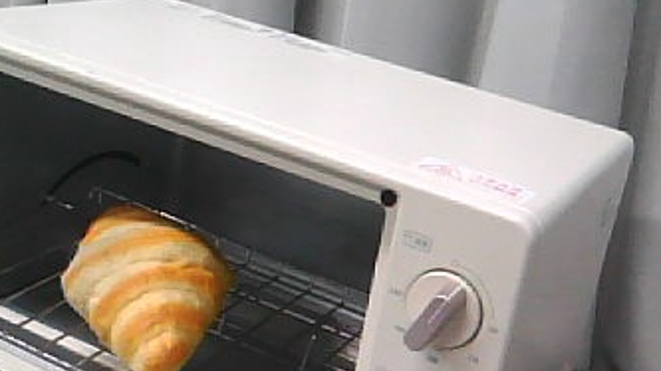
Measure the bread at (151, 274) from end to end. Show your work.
Real span ≈ 7.1 cm
Endpoints: (105, 344), (182, 228)
Span in the image = √((182 − 105)² + (344 − 228)²) = 139 px
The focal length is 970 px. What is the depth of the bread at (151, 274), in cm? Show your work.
Depth = focal length × real span / span in the image = 970 × 7.1 / 139 = 49.5 cm
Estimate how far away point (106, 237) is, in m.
0.52
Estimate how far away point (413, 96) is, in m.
0.57
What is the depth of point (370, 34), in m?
0.76
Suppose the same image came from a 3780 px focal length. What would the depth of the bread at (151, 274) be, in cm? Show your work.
Depth = focal length × real span / span in the image = 3780 × 7.1 / 139 = 193.1 cm
